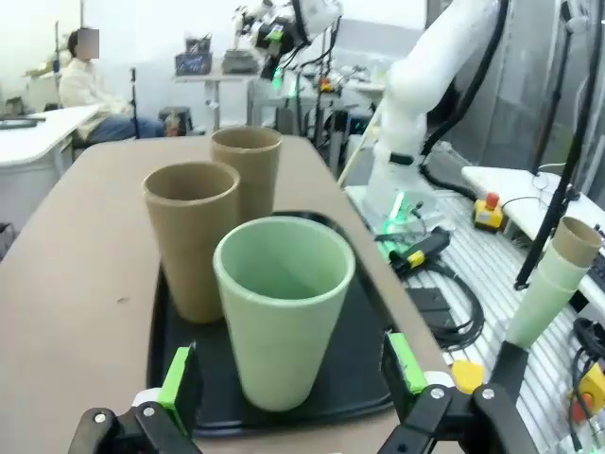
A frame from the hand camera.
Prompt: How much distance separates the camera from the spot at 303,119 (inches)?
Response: 83.2 inches.

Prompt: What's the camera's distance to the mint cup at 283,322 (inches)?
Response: 7.5 inches.

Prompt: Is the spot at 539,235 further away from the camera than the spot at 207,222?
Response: Yes.

